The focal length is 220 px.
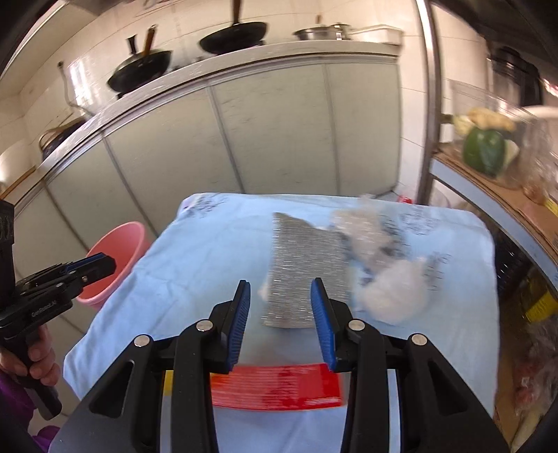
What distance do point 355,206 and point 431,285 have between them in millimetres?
152

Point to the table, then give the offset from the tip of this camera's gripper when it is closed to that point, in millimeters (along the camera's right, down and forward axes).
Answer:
[209,251], offset (-104, -6, 172)

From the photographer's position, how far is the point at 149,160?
59.7cm

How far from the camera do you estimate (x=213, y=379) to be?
14.5cm

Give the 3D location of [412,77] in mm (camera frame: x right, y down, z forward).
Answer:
(538, -625, 580)

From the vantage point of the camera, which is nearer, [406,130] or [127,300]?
[127,300]

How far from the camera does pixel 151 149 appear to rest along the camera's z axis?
578 mm

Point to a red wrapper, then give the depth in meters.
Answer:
(275, 387), 0.136 meters

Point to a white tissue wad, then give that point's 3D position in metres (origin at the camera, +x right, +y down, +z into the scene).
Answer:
(398, 296), at (0.098, 0.055, 0.153)

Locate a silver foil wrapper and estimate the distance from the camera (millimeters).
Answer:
(303, 275), 218 millimeters

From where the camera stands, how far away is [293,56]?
0.526 m

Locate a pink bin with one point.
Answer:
[127, 251]

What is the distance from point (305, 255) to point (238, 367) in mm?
134

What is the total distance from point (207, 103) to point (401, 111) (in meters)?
0.811

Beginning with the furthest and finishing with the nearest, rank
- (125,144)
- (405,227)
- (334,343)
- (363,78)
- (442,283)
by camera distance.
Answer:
1. (363,78)
2. (125,144)
3. (405,227)
4. (442,283)
5. (334,343)

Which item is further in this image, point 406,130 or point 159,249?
point 406,130

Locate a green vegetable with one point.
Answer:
(484,149)

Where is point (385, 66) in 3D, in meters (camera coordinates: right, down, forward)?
(0.427, -0.663, 0.601)

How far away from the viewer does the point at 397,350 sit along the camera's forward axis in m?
0.062

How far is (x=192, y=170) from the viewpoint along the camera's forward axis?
67.2cm

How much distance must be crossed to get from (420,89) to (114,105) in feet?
3.592

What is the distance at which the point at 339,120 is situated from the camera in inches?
28.13

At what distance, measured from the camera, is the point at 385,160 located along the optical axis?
89.3cm
